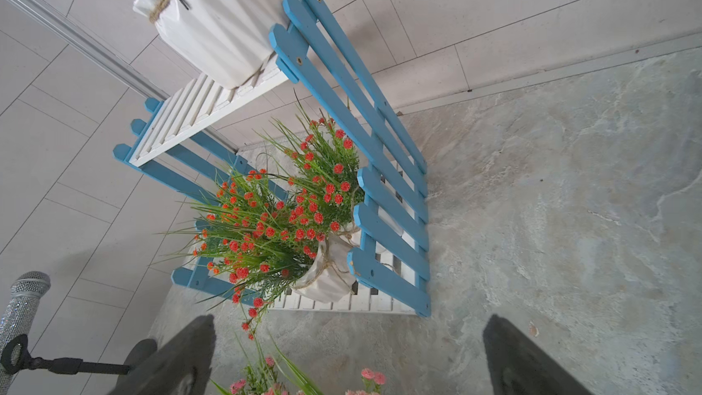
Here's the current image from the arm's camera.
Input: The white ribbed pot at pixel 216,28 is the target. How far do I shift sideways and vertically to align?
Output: left 0.098m and up 0.083m
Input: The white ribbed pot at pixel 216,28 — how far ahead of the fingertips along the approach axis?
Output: 0.157m
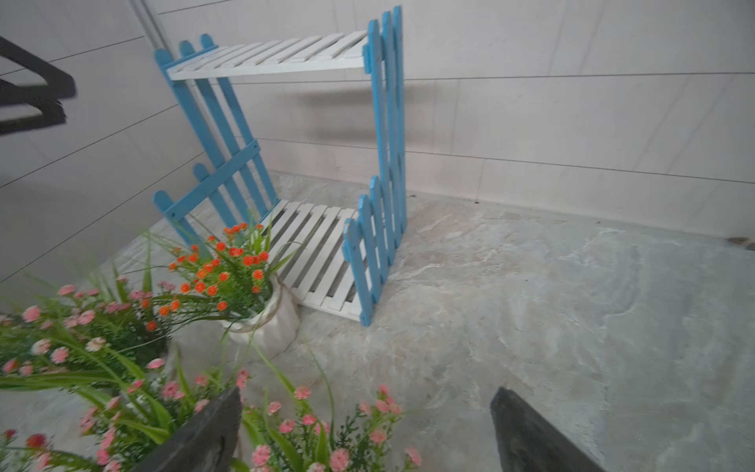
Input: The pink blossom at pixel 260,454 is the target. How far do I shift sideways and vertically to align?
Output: left 0.064m and down 0.086m
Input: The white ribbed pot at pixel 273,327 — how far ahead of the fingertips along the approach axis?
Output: 0.193m
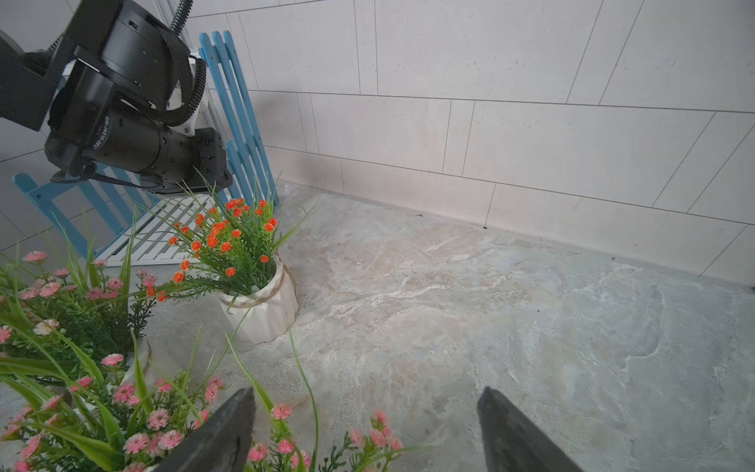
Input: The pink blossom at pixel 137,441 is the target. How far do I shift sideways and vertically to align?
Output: left 0.124m and down 0.062m
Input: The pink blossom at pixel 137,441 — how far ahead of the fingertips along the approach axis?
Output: 0.020m
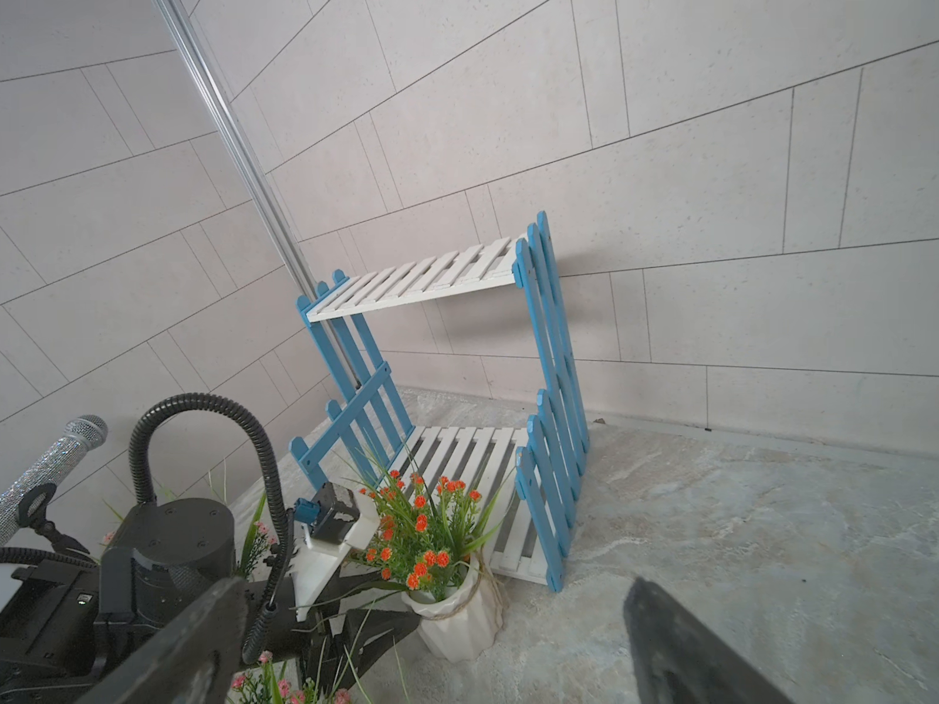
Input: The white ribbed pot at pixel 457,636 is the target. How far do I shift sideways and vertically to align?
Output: right 0.019m and down 0.278m
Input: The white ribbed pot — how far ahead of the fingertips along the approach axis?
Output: 0.161m
